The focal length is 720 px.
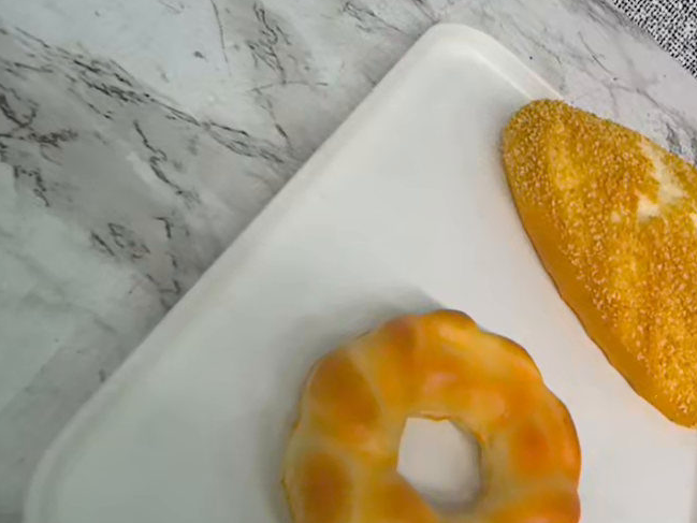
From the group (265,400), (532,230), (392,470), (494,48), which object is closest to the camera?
(392,470)

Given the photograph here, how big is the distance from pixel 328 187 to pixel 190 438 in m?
0.107

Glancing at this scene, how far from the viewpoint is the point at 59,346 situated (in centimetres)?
24.7

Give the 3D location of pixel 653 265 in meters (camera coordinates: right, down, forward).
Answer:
(0.129, 0.002, 0.294)

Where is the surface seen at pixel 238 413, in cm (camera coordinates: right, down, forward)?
(-2.9, 4.4, 24.9)

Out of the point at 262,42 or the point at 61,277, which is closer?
the point at 61,277

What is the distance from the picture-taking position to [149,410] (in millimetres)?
242

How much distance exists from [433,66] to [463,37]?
0.094 feet

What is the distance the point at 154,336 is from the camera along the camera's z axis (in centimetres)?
24.5

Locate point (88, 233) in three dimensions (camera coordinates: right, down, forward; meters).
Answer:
(-0.072, -0.008, 0.267)

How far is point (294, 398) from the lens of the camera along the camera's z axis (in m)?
0.258

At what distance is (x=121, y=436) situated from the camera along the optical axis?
0.774 feet

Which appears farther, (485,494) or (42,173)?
(42,173)

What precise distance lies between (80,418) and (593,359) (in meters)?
0.190

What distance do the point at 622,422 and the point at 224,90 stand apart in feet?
0.671

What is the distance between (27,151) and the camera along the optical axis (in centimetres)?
27.5

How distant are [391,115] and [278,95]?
0.155ft

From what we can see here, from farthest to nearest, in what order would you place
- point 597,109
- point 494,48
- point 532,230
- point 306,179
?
point 597,109
point 494,48
point 532,230
point 306,179

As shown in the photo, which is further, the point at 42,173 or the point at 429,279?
the point at 429,279

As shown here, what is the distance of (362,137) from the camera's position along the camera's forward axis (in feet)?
1.076

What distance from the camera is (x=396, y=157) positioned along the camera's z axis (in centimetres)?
33.0

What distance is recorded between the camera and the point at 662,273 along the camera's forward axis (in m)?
0.293

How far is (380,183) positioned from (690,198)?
138 mm
